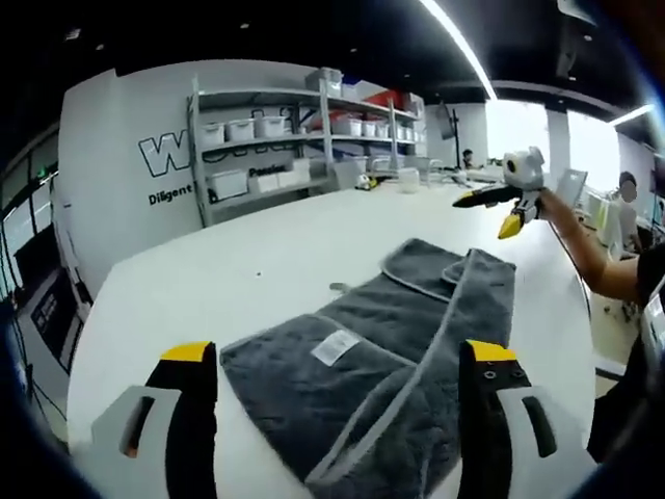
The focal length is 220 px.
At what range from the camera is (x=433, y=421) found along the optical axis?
0.106m

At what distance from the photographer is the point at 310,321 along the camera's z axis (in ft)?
0.900

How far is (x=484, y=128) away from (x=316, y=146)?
443.2cm

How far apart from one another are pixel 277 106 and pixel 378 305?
314.4 cm

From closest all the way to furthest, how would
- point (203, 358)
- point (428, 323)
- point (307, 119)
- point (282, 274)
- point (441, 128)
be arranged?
point (203, 358), point (428, 323), point (282, 274), point (441, 128), point (307, 119)

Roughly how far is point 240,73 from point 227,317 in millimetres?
3098

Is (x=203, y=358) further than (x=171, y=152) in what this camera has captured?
No

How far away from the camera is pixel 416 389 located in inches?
5.34

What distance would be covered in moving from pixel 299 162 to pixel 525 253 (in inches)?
101.31

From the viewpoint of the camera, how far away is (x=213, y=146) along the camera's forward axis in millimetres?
1602

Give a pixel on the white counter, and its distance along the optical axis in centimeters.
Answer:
[240,269], 44.8 centimeters

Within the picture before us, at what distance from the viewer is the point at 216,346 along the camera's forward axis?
0.786 feet

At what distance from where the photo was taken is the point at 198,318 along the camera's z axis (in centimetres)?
29.4

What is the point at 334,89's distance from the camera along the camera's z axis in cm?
240.0

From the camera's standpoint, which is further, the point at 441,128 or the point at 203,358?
the point at 441,128

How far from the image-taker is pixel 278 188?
89.27 inches

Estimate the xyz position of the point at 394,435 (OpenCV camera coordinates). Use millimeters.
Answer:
(38, 122, 104)

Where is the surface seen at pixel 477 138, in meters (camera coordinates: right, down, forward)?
(3.598, -2.841, 4.290)
